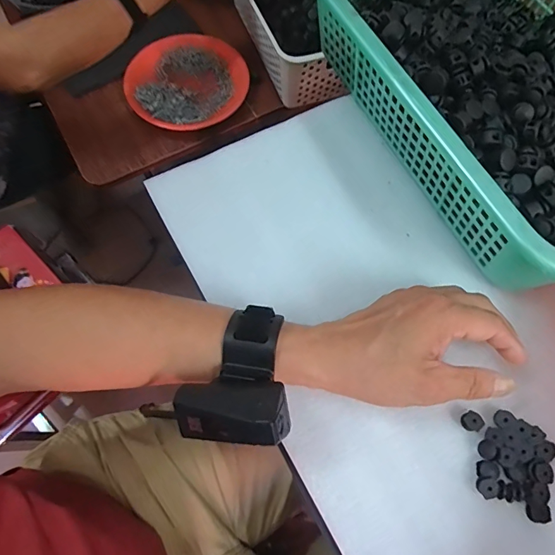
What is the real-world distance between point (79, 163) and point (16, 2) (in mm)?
372

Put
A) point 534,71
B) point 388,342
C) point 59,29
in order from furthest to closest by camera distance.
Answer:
point 59,29 → point 534,71 → point 388,342

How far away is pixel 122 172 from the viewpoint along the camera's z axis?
2.102 feet

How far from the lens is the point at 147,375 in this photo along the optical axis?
291 millimetres

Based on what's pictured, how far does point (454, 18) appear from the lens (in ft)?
1.351

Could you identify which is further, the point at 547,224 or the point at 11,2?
the point at 11,2

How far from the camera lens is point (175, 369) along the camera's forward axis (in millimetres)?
284

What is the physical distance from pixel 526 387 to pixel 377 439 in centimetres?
12.5

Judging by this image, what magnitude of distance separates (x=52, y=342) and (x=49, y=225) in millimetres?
749

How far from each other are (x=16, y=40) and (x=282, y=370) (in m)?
0.483

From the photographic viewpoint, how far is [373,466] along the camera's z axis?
0.301 m

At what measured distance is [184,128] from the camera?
0.654 metres

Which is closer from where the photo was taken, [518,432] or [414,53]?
[518,432]

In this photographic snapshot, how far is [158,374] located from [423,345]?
0.177 meters

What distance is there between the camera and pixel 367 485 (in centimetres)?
29.7

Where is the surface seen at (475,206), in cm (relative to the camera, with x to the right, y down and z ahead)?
(14.5, -5.2, 30.9)

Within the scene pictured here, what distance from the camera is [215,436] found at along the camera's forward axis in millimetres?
254

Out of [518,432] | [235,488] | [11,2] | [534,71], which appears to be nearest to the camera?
[518,432]

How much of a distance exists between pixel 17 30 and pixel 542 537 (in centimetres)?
68.7

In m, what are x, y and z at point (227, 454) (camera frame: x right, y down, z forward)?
(-0.053, 0.188, 0.448)

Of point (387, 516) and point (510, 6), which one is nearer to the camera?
point (387, 516)

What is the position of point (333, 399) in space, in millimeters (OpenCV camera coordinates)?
(42, 91, 315)

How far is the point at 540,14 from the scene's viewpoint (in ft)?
1.520
